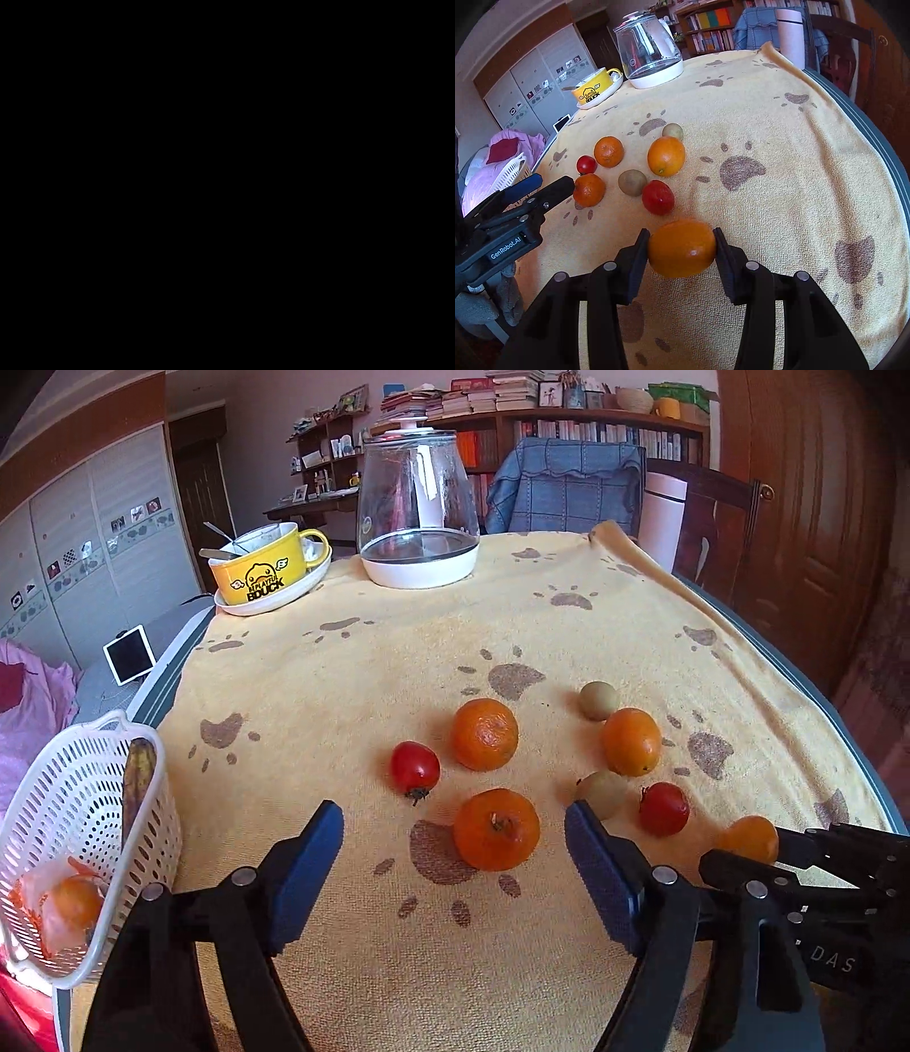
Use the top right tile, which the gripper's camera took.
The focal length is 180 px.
What distance is there between the yellow paw-print towel seen at (782, 176) and the surface at (550, 131)?

3.999 m

So how far away from us is the yellow paw-print towel seen at (782, 176) in this picture?

0.140 m

what is distance of the surface at (691, 178) to the camera

0.170 m

How much distance separates the camera from the surface at (681, 211)?

0.151 m

